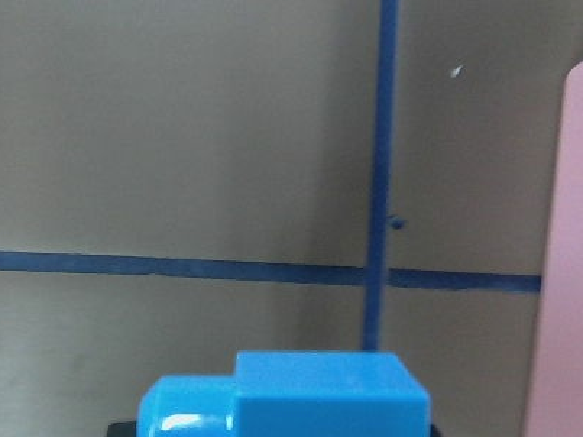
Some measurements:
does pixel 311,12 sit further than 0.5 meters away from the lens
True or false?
False
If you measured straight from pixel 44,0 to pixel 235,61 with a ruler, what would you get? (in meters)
About 0.109 meters
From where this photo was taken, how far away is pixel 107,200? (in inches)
About 13.9 inches
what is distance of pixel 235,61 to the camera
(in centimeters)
About 36.9 centimeters
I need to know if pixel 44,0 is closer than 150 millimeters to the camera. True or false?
False
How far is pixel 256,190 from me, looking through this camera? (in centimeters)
About 36.8 centimeters
